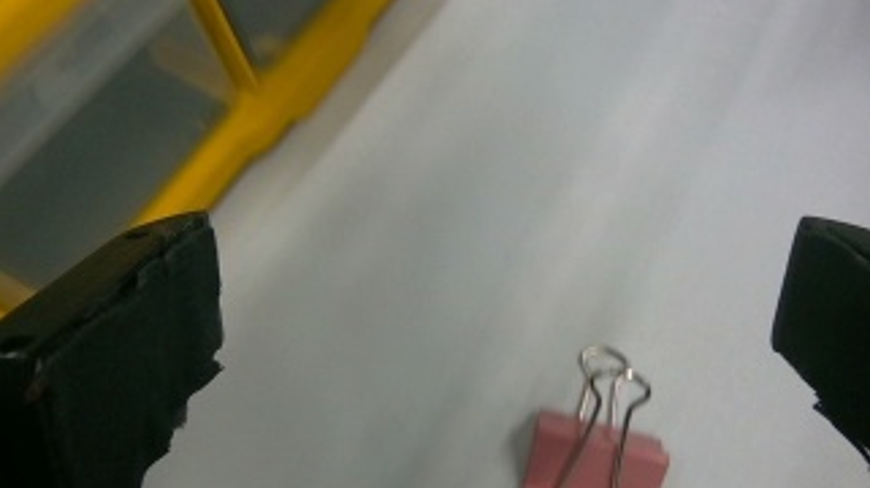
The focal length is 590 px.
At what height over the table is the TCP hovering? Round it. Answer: 0.11 meters.
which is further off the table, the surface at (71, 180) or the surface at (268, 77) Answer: The surface at (71, 180).
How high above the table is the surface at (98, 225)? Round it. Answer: 0.04 meters.
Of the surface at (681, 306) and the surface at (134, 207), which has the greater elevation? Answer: The surface at (134, 207).
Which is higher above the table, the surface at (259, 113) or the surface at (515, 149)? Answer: The surface at (259, 113).
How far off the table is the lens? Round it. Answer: 0.22 meters.
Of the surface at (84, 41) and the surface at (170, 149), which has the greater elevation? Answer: The surface at (84, 41).
